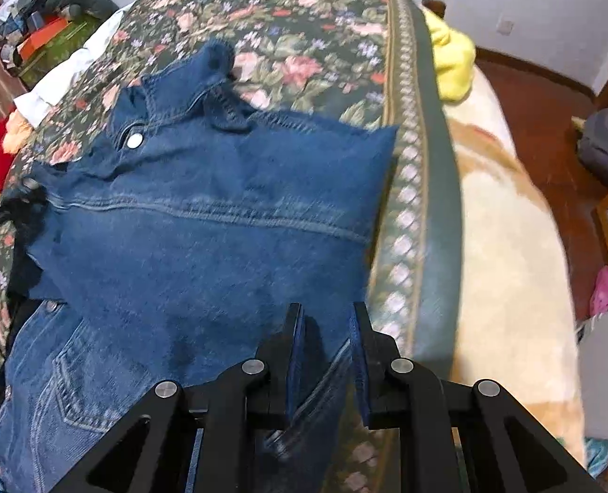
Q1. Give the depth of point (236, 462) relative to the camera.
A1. 1.8 in

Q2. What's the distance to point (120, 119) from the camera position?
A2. 11.2 in

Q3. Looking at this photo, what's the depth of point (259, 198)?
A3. 6.5 in

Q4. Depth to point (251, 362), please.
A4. 3.1 in

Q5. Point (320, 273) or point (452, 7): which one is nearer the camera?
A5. point (320, 273)

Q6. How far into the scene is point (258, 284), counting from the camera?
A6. 5.6 in

